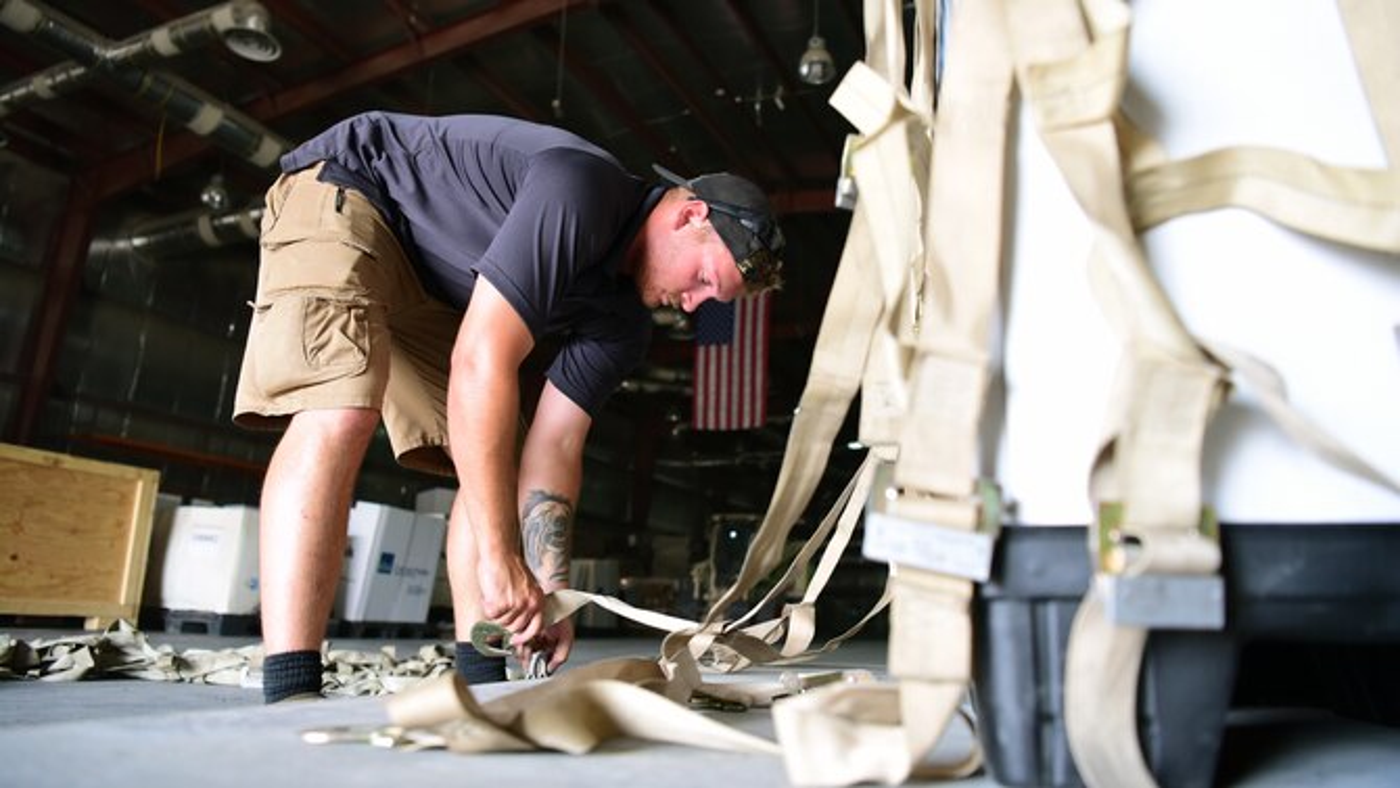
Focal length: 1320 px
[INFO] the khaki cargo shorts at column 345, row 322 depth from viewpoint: 2.0 meters
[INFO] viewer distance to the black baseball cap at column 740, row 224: 2.2 meters
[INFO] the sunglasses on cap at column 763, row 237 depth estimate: 2.2 meters
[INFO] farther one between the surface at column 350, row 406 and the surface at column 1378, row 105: the surface at column 350, row 406
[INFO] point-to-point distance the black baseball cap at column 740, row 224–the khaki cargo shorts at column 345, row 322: 0.7 meters
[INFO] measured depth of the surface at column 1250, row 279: 1.2 meters
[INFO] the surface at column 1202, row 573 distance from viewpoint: 1.1 meters
